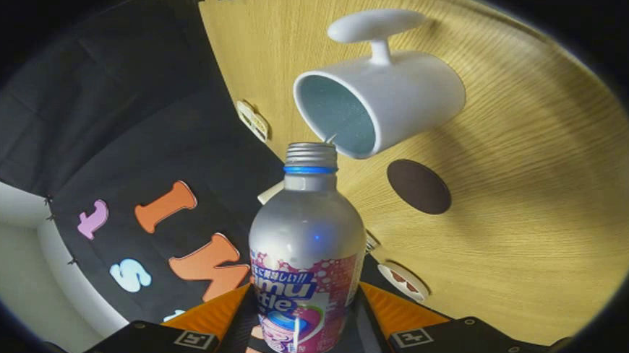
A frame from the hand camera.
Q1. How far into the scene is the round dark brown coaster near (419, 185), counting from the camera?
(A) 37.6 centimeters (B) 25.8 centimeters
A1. B

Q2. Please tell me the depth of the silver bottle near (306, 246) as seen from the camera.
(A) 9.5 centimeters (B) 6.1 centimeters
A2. A

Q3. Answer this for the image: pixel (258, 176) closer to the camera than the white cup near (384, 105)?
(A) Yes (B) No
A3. B

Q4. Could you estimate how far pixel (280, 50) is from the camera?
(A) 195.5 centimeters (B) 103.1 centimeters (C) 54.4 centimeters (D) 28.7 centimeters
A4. D

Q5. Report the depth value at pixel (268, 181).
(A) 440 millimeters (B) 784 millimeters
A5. B

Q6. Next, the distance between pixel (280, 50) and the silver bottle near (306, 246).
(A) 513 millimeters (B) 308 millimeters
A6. B

